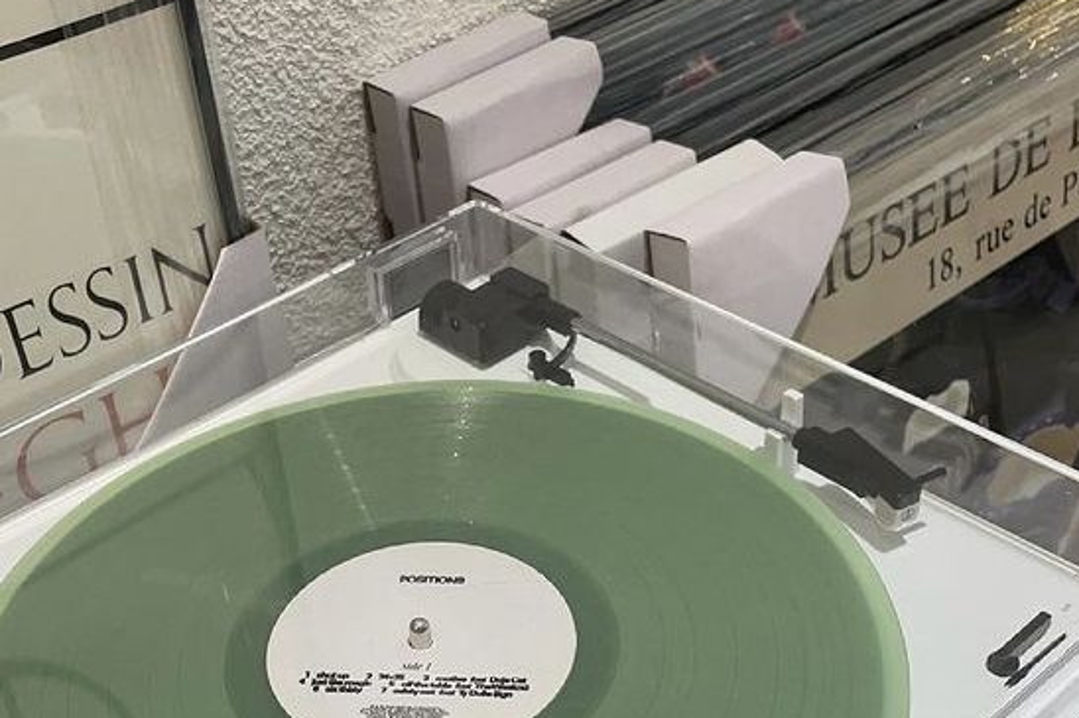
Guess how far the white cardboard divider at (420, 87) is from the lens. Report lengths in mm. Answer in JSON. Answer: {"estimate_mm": 974}
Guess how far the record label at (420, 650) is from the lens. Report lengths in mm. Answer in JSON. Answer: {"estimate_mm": 786}
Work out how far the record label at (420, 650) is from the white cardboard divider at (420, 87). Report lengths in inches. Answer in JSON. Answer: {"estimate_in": 11.4}
